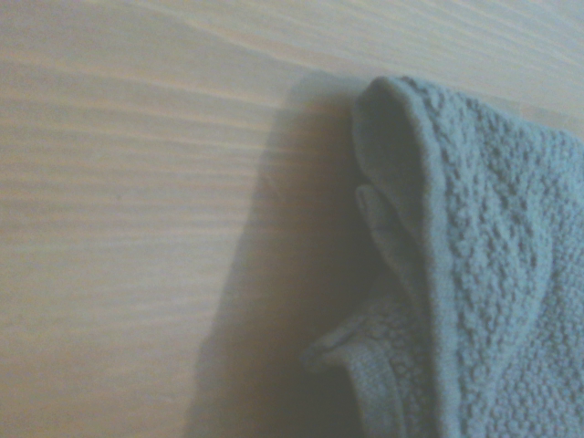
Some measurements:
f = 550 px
The 3D distance between the spot at (110, 262) and the spot at (358, 57) comes to 89 mm.
Of the spot at (132, 43) and the spot at (347, 99), the more distant from the viewpoint is the spot at (347, 99).
In the comparison between the spot at (110, 262) and the spot at (373, 153), the closer to the camera is the spot at (110, 262).
Of the spot at (141, 46) and the spot at (358, 57), the camera is closer to the spot at (141, 46).
Looking through the camera, the spot at (245, 148) is about 126 mm away.
From the spot at (141, 46) to the spot at (245, 148) it is 31 mm.
